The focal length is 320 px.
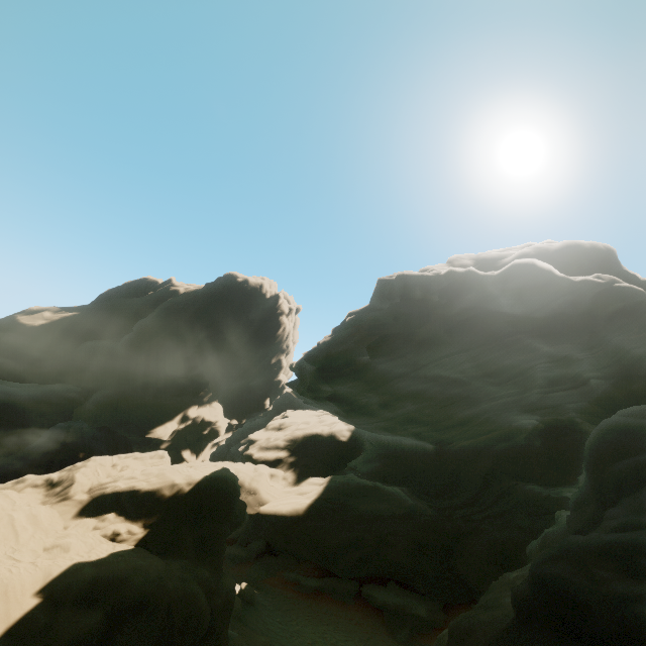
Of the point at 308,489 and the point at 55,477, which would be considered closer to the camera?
the point at 55,477

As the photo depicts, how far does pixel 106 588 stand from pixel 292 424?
33.8m

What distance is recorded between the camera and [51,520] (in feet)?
42.0

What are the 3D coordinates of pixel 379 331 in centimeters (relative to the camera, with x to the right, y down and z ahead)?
(251, 38, 1448)

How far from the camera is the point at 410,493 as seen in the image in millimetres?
22766

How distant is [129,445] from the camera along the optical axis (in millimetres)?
33531

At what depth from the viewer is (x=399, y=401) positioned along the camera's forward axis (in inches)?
687

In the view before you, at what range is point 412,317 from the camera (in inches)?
560

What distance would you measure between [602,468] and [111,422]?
3839 cm

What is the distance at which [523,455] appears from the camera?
2100 centimetres

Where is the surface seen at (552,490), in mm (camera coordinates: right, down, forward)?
(15296, 11128, 21516)

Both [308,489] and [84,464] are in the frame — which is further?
[308,489]

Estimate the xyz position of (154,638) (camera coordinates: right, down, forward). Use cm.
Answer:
(-490, 920, 942)

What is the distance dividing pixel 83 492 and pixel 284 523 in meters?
16.7

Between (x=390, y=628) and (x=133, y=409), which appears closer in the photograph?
(x=390, y=628)

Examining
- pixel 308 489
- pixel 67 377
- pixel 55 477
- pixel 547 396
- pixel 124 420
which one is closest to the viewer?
pixel 55 477

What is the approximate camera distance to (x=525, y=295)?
14125mm

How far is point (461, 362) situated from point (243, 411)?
41907 mm

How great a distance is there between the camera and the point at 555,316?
47.8 ft

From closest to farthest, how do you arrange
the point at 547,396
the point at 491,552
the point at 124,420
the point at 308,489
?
the point at 547,396, the point at 491,552, the point at 308,489, the point at 124,420

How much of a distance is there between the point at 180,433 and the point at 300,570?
2007 centimetres

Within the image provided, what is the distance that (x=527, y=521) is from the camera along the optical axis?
20328 millimetres

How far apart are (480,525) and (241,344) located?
35.1 meters
